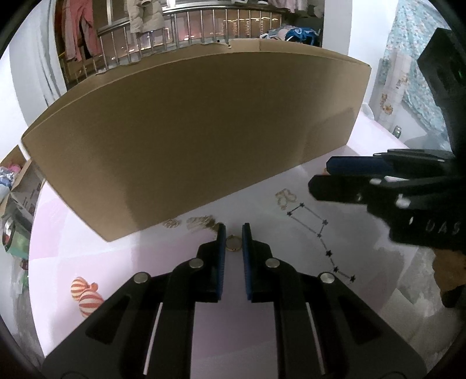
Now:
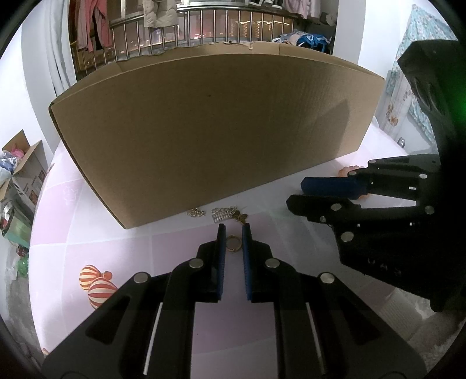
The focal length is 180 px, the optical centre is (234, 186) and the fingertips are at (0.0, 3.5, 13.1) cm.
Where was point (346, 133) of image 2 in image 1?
[336, 125]
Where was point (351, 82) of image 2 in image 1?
[338, 72]
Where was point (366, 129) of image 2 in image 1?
[355, 120]
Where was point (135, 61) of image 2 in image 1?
[113, 73]
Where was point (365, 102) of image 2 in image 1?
[352, 91]
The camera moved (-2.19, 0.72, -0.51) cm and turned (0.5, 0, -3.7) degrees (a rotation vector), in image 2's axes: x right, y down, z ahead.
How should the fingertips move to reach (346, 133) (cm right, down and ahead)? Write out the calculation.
In image 1: (336, 125)
Lens distortion: too large to triangulate
Depth: about 16.3 cm
Right of the camera: about 12.3 cm
Down from the camera: about -5.8 cm
From the fingertips = (right, down, depth) - fingertips = (12.3, -5.8, 16.3) - (0.0, 3.5, 13.1) = (12.3, -9.3, 3.2) cm
Between the fingers? no
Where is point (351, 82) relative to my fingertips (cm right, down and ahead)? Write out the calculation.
In image 1: (338, 72)
Lens distortion: too large to triangulate
Depth: about 11.1 cm
Right of the camera: about 10.2 cm
Down from the camera: about -9.0 cm
From the fingertips = (right, down, depth) - fingertips = (10.2, -9.0, 11.1) - (0.0, 3.5, 13.1) = (10.2, -12.5, -2.0) cm
Between the fingers? no
